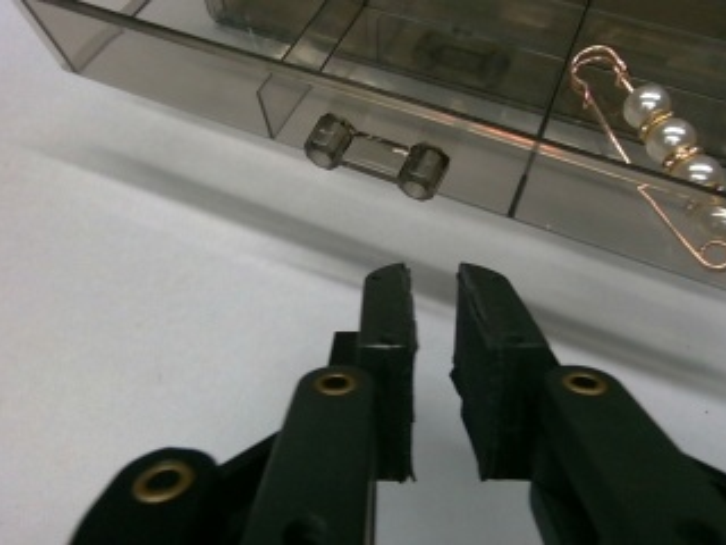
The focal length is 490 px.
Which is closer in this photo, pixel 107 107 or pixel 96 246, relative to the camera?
pixel 96 246

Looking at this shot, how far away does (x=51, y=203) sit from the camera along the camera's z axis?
17.4 centimetres

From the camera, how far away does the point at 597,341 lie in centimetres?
14.0

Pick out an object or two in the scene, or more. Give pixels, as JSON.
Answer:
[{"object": "clear bar handle", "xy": [375, 155]}]

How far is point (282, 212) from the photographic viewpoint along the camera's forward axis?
169 millimetres

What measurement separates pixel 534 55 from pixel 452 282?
8.9 cm

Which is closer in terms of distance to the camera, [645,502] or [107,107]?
[645,502]

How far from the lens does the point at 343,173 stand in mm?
177

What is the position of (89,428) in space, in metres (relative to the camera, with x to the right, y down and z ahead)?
(-0.071, 0.041, 0.132)

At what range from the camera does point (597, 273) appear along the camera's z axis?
152mm

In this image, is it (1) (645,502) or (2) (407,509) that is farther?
(2) (407,509)

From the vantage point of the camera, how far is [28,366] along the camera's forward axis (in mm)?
142

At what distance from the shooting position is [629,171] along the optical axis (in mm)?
98

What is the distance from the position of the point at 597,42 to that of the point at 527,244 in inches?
2.83

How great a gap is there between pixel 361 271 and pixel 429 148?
0.051 meters

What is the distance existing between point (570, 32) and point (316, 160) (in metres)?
0.103

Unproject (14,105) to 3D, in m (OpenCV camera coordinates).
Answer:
(-0.137, -0.066, 0.201)

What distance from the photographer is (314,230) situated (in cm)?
16.4
